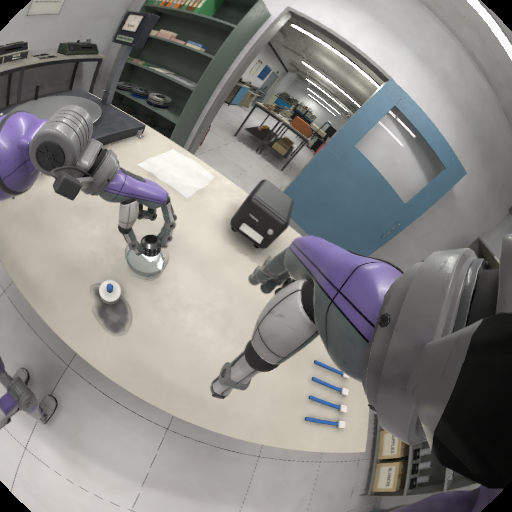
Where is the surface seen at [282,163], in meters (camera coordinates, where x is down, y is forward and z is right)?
(-2.085, 4.281, 0.597)

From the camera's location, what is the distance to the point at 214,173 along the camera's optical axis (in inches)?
27.28

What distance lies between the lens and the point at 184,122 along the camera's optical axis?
1.700 m

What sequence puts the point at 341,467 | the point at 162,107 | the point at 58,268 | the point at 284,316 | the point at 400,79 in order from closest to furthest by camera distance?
the point at 284,316, the point at 58,268, the point at 341,467, the point at 400,79, the point at 162,107

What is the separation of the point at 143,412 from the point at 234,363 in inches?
43.65

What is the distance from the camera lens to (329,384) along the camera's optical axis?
42.8 cm

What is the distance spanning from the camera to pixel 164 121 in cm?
195.0

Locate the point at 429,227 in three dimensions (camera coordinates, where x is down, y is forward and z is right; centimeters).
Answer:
(-35.3, 188.7, 214.9)

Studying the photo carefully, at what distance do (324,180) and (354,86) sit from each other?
6.650m

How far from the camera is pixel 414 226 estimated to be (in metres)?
1.959

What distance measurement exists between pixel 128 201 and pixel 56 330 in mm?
235

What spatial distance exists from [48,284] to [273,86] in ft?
43.958

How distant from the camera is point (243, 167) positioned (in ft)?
9.693

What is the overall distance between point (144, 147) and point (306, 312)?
72.7 centimetres

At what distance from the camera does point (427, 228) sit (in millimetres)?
1905

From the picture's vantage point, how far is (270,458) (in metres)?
0.867

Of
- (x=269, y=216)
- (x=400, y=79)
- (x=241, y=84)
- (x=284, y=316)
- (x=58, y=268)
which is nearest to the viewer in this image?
(x=284, y=316)

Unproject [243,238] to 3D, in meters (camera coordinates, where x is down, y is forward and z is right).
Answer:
(-0.049, 0.576, -0.035)

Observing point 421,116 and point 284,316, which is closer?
point 284,316

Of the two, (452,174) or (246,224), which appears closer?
(246,224)

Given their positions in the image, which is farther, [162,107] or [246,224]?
[162,107]

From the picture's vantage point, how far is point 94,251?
304mm

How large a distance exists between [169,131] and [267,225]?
2248 mm
